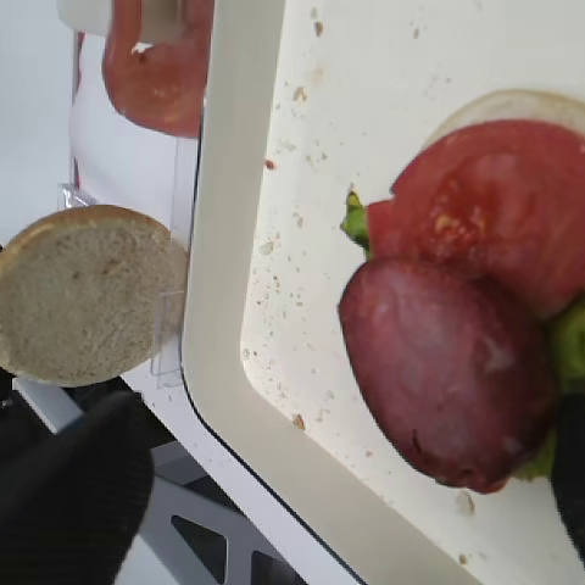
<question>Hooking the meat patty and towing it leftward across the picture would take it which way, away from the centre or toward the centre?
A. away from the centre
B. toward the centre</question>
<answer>B. toward the centre</answer>
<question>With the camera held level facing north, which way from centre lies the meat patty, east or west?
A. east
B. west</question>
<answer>A. east</answer>
